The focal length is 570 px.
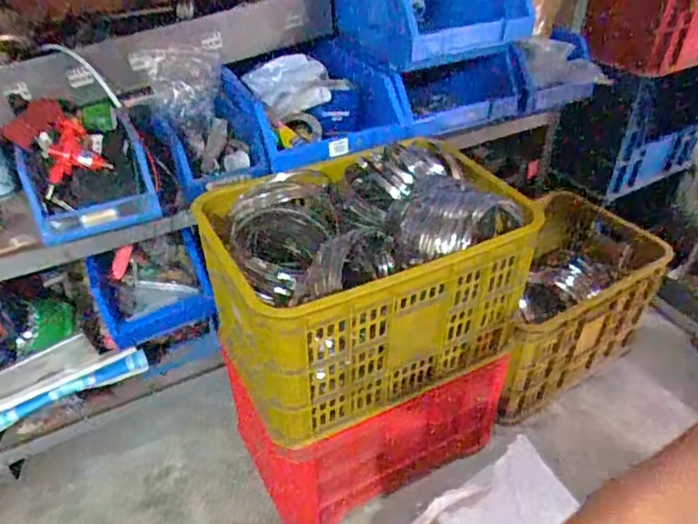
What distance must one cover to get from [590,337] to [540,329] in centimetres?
25.5

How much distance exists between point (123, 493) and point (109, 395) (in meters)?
0.214

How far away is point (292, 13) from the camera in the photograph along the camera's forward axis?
126.0 cm

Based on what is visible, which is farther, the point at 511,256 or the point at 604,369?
the point at 604,369

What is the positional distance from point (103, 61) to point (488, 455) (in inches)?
48.47

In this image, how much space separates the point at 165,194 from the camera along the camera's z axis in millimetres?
1103

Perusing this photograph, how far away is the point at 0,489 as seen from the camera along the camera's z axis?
1271mm

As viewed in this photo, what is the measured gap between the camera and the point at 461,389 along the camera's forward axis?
1.292m

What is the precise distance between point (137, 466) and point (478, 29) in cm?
120.7

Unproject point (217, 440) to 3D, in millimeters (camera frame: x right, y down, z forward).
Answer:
(-316, 428, 1377)

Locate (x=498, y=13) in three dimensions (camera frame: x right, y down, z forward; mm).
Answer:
(308, -512, 1180)

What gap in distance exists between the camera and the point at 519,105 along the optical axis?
4.415 feet

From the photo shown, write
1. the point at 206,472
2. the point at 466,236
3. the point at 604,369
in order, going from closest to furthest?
the point at 466,236
the point at 206,472
the point at 604,369

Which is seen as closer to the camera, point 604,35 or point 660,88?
point 604,35

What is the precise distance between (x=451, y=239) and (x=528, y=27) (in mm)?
693

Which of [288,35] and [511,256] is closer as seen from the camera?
[511,256]

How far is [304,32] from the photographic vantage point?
1.329 metres

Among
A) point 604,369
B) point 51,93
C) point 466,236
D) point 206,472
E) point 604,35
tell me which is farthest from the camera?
point 604,369

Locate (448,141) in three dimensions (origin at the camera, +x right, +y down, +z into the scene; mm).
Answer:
(229, -277, 1324)

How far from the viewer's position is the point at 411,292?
87.6 centimetres

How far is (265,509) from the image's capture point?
132.9 centimetres

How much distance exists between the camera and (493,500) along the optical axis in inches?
43.44

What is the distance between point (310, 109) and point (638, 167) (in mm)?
987
